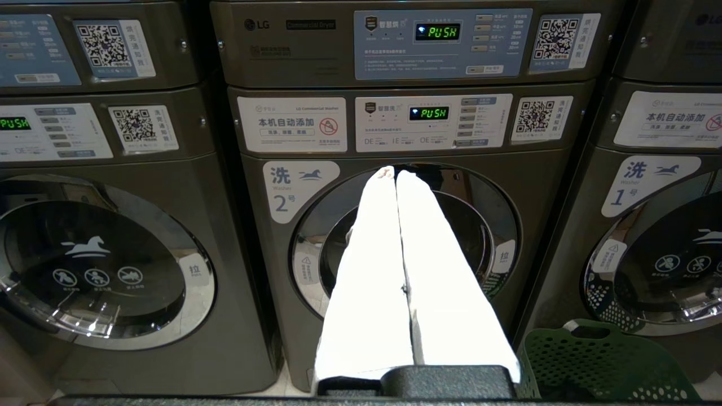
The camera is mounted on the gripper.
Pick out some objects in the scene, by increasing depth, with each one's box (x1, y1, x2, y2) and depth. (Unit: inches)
1. gray washing machine: [0, 0, 217, 95], 22.4 in
2. gray commercial dryer: [210, 0, 624, 88], 23.0 in
3. gray washing machine: [210, 0, 624, 390], 25.7 in
4. gray washing machine: [515, 79, 722, 382], 33.5 in
5. gray washing machine: [0, 83, 280, 395], 33.8 in
6. green plastic basket: [518, 319, 701, 401], 42.2 in

